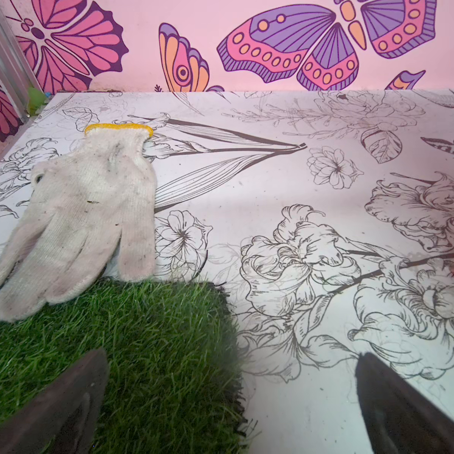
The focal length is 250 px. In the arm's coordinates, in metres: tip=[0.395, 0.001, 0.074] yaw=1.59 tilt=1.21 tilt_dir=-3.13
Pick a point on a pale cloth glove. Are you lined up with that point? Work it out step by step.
Pale cloth glove: pixel (90, 207)
Where the gripper would land, going straight down: (230, 399)
Error right in the picture ≈ -0.124 m
Error up in the picture ≈ 0.136 m
Picture right, in the arm's axes = (cos(yaw), sin(yaw)) = (cos(1.59), sin(1.59)) = (-0.019, 1.000)
Picture up, in the arm's axes = (-sin(yaw), cos(yaw)) = (-1.000, -0.019)
Move = error right × picture right + error up × picture up = -0.124 × (-0.019, 1.000) + 0.136 × (-1.000, -0.019) = (-0.134, -0.127) m
Goal = tip + move = (0.395, 0.001) + (-0.134, -0.127) = (0.261, -0.126) m
Length of the move = √((-0.134)² + (-0.127)²) = 0.185 m
Lined up (within 0.02 m)? 0.185 ≥ 0.02, so no
